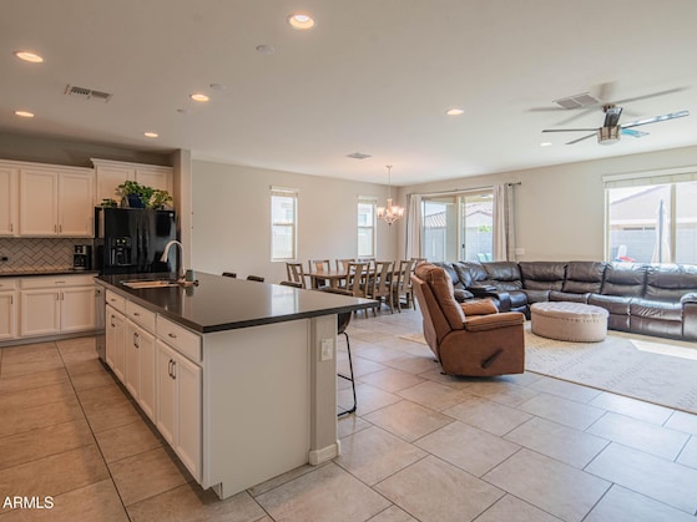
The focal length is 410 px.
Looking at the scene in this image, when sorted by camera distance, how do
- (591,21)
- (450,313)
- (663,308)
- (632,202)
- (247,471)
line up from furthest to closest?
(632,202), (663,308), (450,313), (591,21), (247,471)

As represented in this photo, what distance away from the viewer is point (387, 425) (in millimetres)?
2887

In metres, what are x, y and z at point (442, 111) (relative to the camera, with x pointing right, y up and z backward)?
(1.01, 1.61, -4.40)

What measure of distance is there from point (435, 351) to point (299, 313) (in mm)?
2160

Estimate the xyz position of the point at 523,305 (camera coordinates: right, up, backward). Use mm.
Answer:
(2882, -739, -6698)

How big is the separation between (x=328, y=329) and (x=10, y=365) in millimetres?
3962

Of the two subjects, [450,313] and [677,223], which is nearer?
[450,313]

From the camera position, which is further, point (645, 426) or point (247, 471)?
point (645, 426)

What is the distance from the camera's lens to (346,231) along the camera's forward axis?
932 cm

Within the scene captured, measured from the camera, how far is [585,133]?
5306 mm

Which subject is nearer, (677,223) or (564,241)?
(677,223)

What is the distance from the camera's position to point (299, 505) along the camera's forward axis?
6.64ft

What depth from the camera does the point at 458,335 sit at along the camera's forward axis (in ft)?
12.1

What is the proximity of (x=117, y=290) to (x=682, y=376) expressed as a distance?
200 inches

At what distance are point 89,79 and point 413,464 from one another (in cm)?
396

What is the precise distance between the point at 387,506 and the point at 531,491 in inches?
30.1

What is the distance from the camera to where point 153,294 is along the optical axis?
2.90 meters

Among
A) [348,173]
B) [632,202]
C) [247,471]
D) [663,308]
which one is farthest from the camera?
[348,173]

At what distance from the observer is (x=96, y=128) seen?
16.8ft

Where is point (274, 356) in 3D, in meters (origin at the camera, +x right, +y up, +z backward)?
(-0.39, -0.51, -2.23)

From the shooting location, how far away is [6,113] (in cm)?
458

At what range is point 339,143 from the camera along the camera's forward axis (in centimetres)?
591

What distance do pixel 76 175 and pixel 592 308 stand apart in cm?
709
